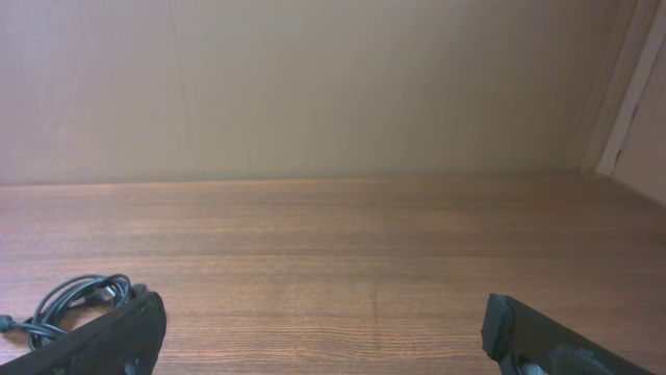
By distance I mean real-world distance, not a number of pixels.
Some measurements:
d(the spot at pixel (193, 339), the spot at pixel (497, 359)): 29.4cm
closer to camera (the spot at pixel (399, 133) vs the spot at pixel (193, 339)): the spot at pixel (193, 339)
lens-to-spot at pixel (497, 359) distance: 9.1cm
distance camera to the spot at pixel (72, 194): 59.0cm
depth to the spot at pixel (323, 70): 56.3cm
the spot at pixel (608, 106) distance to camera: 60.4cm
